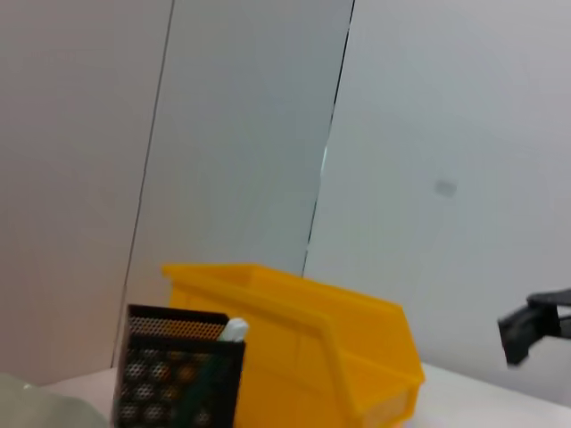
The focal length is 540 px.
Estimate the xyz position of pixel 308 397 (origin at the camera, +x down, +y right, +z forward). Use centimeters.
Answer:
(13.9, 2.2, 41.8)

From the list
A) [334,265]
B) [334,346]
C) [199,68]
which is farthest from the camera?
[334,265]

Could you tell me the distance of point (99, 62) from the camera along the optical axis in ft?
1.55

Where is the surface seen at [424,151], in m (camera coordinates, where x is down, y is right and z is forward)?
(-0.100, 0.222, 0.836)

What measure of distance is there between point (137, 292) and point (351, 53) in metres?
0.54

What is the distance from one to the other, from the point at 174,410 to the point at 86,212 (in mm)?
227

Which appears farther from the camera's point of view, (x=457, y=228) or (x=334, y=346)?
(x=457, y=228)

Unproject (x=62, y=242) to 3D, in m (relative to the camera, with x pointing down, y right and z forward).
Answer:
(0.022, -0.187, 0.473)

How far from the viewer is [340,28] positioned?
0.85m

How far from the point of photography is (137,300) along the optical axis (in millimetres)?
567

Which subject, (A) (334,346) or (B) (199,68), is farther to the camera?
(B) (199,68)

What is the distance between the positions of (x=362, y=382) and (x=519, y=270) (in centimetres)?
38.2

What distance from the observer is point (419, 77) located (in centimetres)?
84.1

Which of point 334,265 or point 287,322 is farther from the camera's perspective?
point 334,265

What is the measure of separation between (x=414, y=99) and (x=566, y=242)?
0.986ft

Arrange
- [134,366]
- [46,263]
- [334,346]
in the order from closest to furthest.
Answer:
[134,366]
[334,346]
[46,263]

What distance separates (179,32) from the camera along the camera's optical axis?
0.55 metres

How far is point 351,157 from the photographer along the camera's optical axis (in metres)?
0.88

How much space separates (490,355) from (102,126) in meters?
0.62

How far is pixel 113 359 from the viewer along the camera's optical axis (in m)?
0.55

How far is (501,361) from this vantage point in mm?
785

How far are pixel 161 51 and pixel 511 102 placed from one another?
0.52 metres

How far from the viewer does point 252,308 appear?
1.470 ft
